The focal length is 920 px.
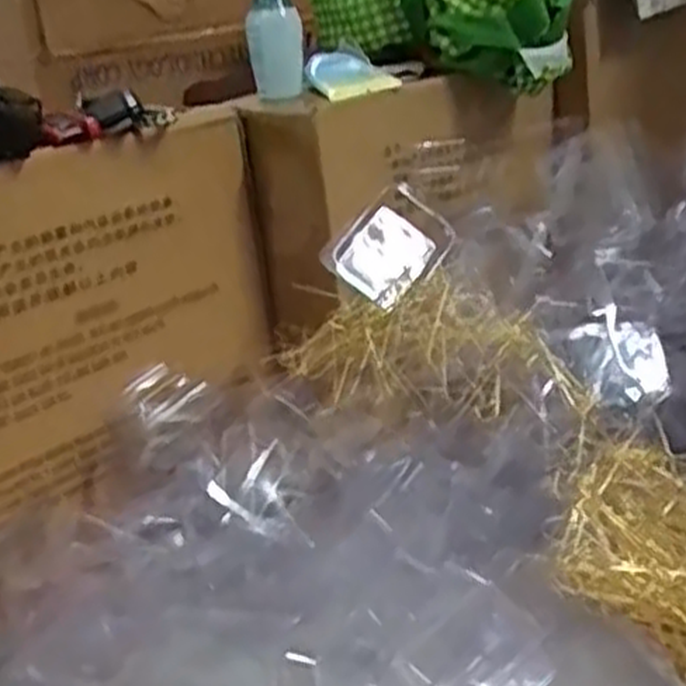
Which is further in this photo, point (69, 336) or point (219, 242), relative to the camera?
point (219, 242)

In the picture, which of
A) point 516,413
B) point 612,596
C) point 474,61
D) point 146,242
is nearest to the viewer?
point 612,596

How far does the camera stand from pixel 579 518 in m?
0.482

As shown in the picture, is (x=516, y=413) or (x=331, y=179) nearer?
(x=516, y=413)

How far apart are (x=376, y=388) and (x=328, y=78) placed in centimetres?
26.1

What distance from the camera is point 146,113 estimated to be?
0.602 meters

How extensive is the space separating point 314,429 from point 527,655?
20.1 cm

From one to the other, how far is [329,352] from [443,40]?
26.7cm

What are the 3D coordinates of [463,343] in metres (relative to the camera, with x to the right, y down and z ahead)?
(0.074, 0.001, 0.571)

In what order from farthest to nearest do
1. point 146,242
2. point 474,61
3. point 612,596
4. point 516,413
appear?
point 474,61 → point 146,242 → point 516,413 → point 612,596

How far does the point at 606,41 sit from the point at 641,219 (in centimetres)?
18.9

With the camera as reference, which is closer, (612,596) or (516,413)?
(612,596)

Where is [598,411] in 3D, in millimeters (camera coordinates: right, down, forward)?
(152, 41, 550)

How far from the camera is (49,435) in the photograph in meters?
0.609

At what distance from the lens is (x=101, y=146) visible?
591 mm

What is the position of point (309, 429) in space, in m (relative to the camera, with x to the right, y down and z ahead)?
(-0.021, 0.056, 0.594)

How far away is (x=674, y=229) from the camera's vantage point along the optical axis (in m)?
0.694

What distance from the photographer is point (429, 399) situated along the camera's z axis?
577 mm

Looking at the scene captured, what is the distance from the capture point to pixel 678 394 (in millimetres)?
669

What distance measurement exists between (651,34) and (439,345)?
39.5 centimetres

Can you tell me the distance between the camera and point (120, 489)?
638 millimetres

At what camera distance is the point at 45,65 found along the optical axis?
31.66 inches
